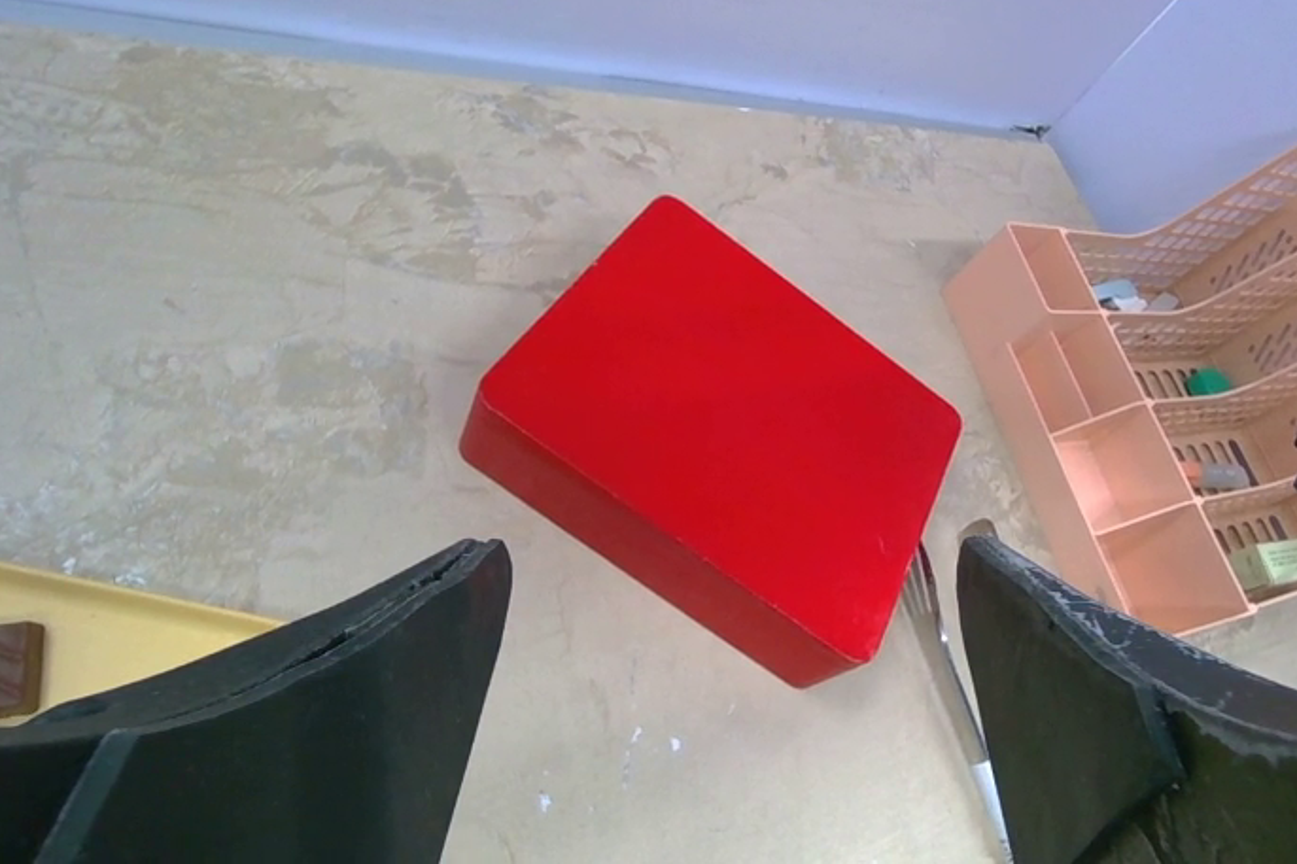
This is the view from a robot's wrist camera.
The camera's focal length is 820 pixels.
What does the box at (732, 560) measure across?
242 mm

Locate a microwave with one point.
microwave not found

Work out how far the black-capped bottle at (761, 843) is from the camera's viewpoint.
not found

